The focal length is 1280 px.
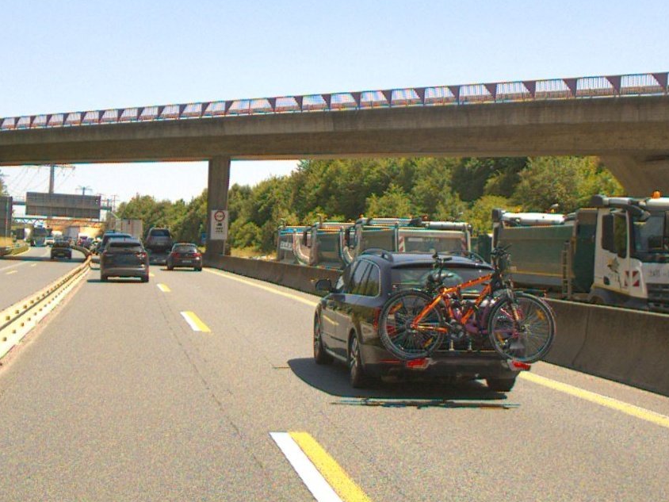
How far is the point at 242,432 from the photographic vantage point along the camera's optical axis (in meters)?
10.4

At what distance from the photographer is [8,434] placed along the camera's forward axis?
9.91 meters

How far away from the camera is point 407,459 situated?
30.4 ft

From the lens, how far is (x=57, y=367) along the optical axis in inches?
595

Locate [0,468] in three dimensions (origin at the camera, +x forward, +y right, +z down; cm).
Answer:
(847, -225, 140)

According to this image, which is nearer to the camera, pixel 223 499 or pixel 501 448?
pixel 223 499

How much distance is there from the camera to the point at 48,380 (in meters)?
13.8

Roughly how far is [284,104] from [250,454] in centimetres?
7082

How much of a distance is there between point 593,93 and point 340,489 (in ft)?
190

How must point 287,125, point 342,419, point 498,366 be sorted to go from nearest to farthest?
point 342,419
point 498,366
point 287,125

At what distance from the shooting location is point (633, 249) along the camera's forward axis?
25.6 metres

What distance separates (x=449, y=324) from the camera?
12.8 metres

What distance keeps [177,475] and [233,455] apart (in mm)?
886

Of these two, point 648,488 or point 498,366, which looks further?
point 498,366

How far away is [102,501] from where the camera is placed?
7.44m

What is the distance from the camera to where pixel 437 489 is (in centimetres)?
825

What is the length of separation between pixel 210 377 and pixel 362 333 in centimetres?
185

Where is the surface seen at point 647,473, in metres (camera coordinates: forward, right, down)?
(9.06, 2.11, 1.45)

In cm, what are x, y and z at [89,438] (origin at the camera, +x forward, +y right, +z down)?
(982, -189, 140)

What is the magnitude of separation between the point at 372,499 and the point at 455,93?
6319 cm

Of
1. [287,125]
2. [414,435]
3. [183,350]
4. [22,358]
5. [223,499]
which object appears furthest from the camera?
[287,125]

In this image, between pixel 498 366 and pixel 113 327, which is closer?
pixel 498 366

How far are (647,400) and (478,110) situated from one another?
5602cm
